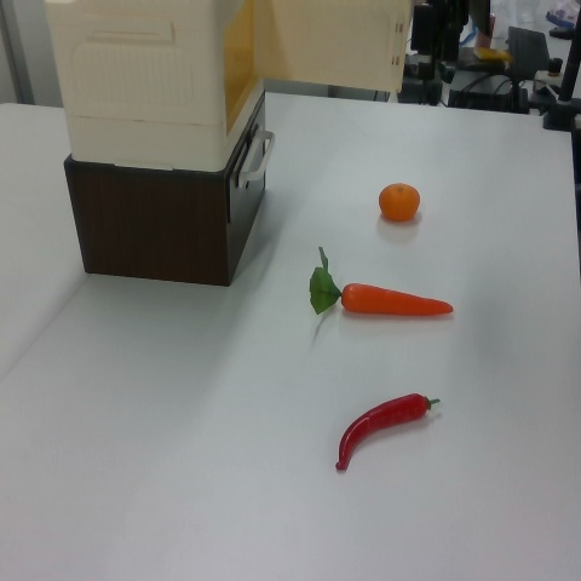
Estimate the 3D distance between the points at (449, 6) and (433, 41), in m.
0.05
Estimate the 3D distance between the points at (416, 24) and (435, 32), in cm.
3.7
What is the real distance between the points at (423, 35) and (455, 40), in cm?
9.4
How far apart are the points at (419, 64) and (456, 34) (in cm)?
10.6
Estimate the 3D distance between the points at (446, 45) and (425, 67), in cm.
9.9
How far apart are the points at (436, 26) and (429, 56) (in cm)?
4.3
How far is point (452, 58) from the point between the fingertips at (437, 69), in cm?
4.4
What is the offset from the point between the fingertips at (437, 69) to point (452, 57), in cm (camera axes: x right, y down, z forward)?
2.8, -2.5, 2.4
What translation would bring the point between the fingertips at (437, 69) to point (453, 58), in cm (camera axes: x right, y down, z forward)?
3.0, -2.3, 2.4
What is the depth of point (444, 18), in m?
0.99
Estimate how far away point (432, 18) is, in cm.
96.9
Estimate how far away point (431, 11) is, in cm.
96.0
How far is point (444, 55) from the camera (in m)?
1.09
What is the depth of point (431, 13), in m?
0.96
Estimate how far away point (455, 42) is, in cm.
107.5
